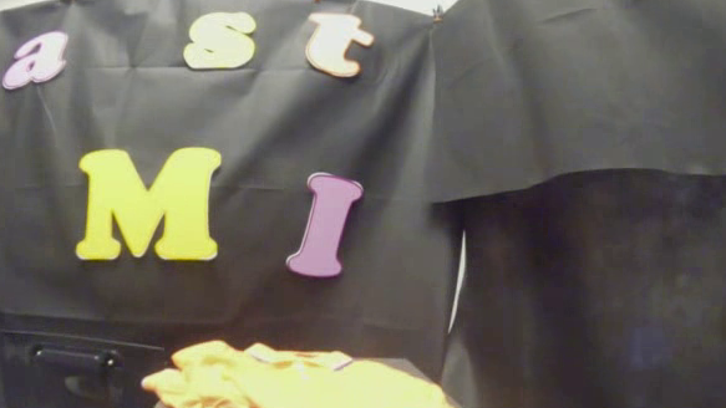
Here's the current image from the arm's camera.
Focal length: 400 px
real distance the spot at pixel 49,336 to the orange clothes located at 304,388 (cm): 53.1
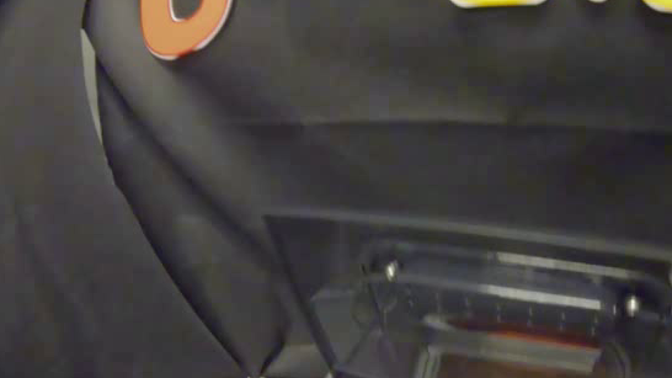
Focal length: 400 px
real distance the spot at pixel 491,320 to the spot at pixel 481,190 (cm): 32.7
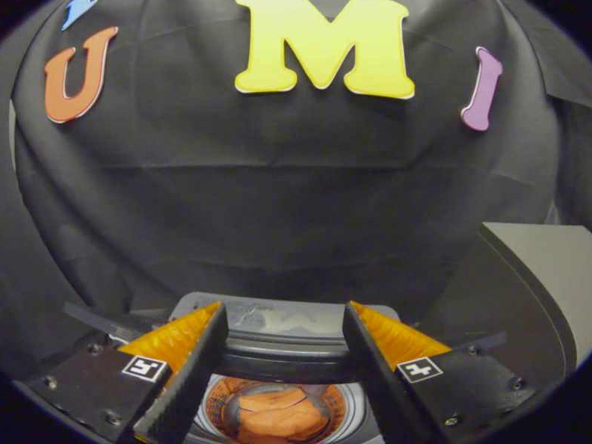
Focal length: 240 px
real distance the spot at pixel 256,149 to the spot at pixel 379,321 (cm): 43.4
